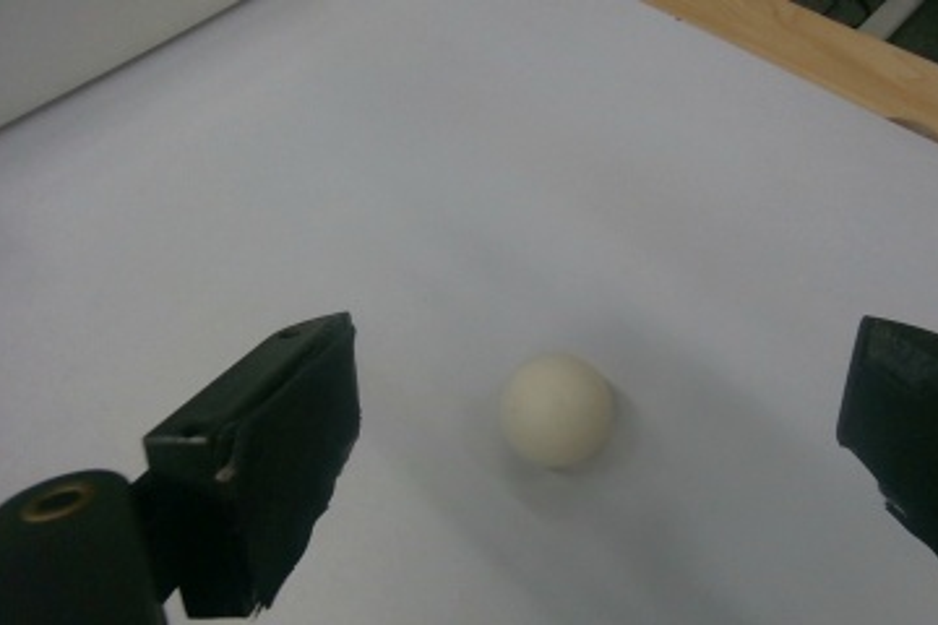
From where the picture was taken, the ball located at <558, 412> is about 18.8 cm away.
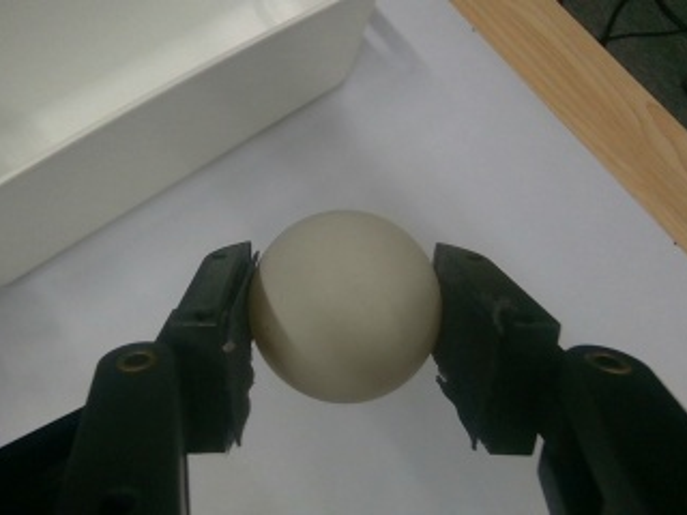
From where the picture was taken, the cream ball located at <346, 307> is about 8.7 cm away.
